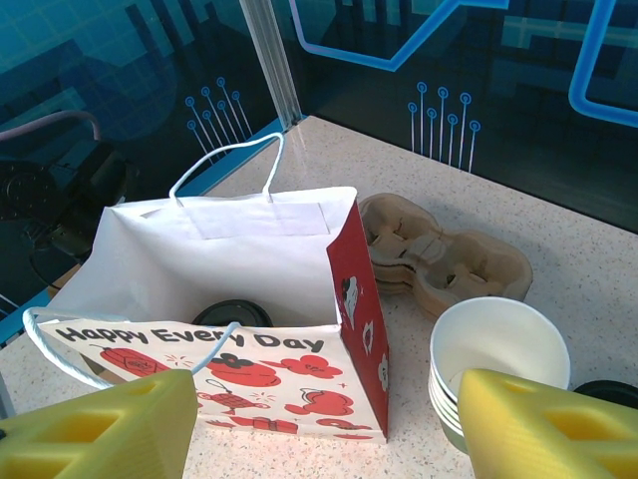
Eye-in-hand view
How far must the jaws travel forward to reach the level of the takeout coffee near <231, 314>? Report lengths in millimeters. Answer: Around 250 millimeters
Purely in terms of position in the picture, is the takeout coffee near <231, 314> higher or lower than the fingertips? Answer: Higher
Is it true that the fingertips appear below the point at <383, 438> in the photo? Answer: No
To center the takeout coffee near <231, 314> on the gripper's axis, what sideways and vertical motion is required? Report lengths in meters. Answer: 0.091 meters left; 0.165 meters down
